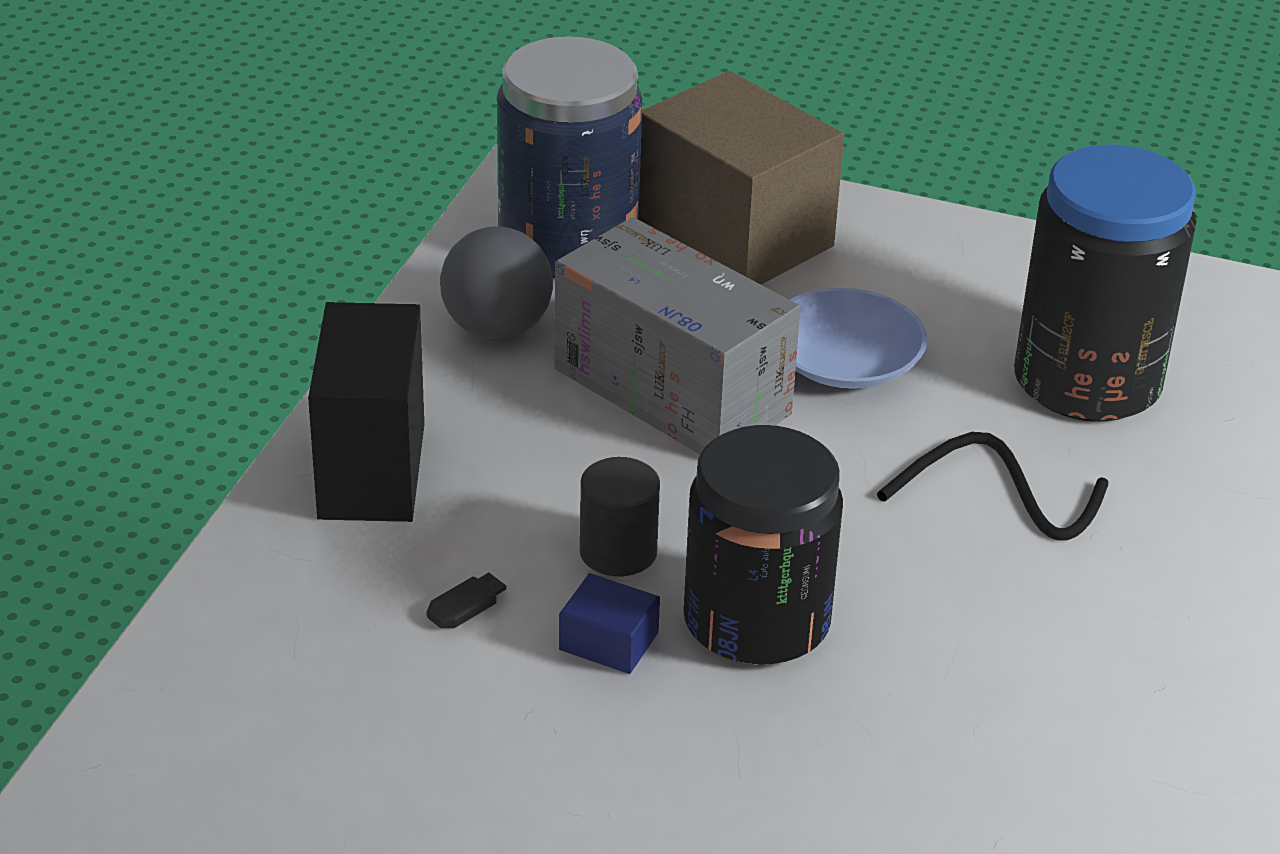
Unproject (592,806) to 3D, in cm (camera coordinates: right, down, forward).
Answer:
(-2.3, 18.0, 114.4)

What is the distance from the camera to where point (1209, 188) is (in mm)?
3195

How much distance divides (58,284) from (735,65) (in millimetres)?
1023

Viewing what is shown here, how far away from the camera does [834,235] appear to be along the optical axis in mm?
1515

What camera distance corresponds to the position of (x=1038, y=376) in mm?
1382

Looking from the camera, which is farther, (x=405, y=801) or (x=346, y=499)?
(x=346, y=499)

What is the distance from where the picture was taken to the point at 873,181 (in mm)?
3187

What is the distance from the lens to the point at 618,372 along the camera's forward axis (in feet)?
4.499

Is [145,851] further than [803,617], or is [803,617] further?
[803,617]

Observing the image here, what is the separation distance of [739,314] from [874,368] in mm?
123

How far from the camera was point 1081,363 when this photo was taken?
135.8cm

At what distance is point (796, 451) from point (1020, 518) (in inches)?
7.26

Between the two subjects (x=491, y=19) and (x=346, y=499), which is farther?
(x=491, y=19)

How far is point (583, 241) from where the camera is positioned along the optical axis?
1463 mm

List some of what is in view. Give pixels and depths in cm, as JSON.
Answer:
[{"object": "ball", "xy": [496, 282], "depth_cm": 138.9}]

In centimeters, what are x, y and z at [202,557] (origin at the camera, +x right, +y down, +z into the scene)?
(-23.1, 6.9, 127.5)

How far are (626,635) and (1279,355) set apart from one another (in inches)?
18.99

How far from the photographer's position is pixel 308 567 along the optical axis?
1.271 meters
